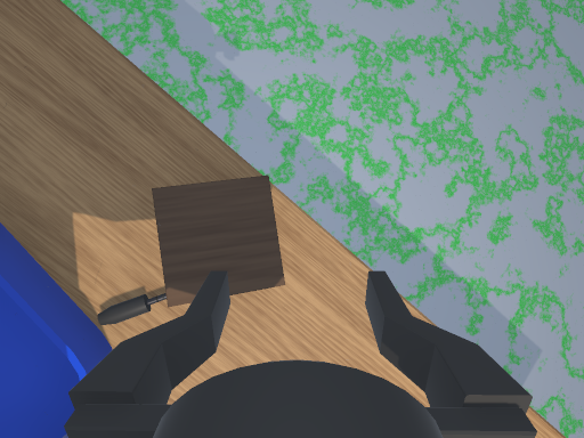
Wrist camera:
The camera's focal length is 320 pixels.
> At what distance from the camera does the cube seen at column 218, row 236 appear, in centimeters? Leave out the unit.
14.7
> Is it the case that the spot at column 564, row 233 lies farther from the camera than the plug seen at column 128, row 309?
yes
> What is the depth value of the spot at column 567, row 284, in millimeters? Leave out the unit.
1102
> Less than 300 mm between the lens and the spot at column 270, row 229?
yes
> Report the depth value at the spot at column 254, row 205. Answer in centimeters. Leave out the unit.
15.1
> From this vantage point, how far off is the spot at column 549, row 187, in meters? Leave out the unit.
1.119
